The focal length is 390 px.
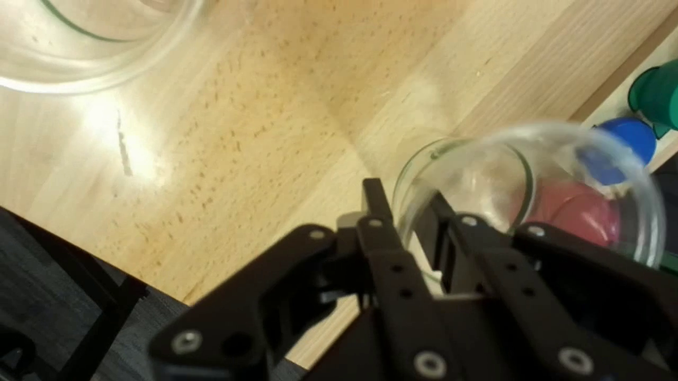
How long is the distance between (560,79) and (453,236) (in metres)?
0.18

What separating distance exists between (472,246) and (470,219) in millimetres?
22

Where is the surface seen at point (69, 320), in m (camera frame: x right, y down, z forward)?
(-0.852, 0.406, 1.228)

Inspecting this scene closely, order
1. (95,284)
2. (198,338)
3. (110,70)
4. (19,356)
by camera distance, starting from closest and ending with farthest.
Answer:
(198,338)
(110,70)
(95,284)
(19,356)

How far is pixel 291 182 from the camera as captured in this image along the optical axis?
0.831 feet

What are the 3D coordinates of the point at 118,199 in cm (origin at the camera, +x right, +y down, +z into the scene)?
(-14.2, 0.5, 25.0)

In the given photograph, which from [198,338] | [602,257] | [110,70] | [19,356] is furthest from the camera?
[19,356]

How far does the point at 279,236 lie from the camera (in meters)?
0.27

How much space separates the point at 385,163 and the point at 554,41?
0.12 m

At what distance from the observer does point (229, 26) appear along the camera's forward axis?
0.711 feet

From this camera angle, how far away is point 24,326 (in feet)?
4.03

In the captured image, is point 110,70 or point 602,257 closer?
point 602,257

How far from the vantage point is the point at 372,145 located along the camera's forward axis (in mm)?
248

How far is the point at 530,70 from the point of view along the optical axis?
0.24 metres

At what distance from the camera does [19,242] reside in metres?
1.13

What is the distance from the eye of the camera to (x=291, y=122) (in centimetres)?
23.9

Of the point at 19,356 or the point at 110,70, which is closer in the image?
the point at 110,70

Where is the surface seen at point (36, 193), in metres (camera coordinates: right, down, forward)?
(-0.191, 0.001, 0.245)

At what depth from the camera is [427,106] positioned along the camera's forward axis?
0.792 feet

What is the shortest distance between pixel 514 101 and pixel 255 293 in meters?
0.21

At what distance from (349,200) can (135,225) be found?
14.2cm

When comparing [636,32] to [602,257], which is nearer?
[602,257]

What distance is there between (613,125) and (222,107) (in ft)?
0.77
